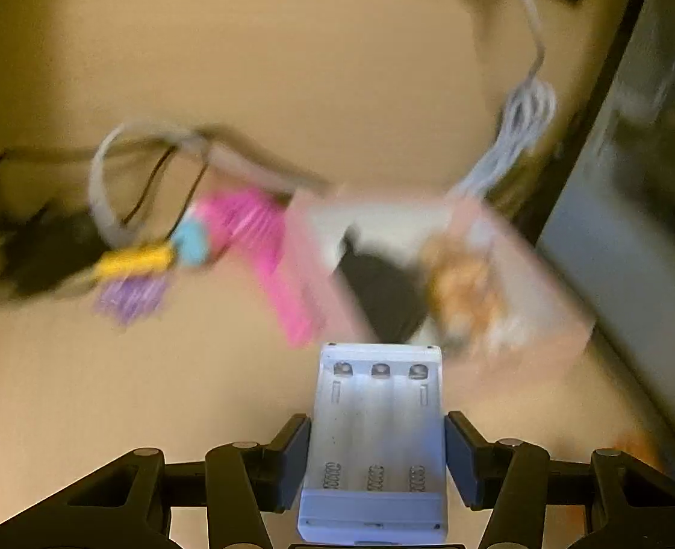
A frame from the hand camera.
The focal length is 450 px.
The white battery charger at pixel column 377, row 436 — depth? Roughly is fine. approx. 133 mm
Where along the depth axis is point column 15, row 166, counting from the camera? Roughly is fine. approx. 341 mm
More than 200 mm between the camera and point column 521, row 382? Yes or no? yes
